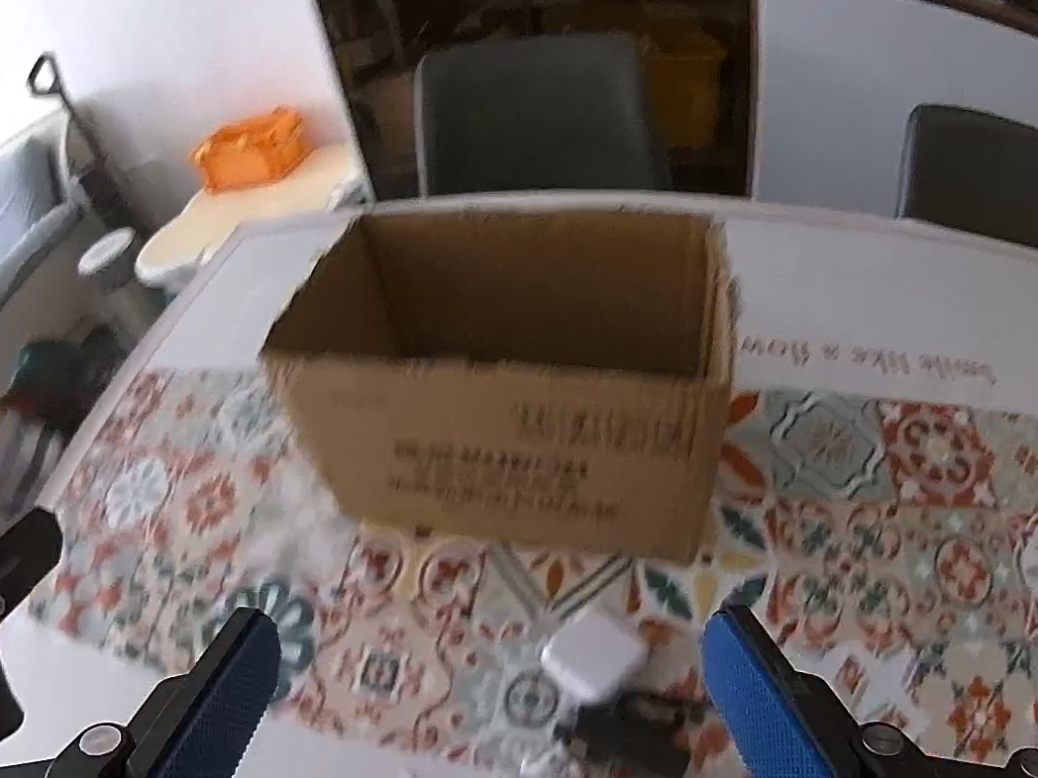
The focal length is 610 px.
Operator: Estimate the width of the white square charger: is it above 3 centimetres?
Robot: Yep.
Operator: Tell me the move, in the camera's own directions (left/right, up/down, forward/back), that brings the black adapter at column 629, row 735 to where the white square charger at column 591, row 652 is.
Robot: Left 1.6 centimetres, then up 3.6 centimetres, then forward 2.9 centimetres.
Operator: What vertical direction in the picture is the black adapter from the open cardboard box at column 522, row 403, up or down?
Robot: Down.
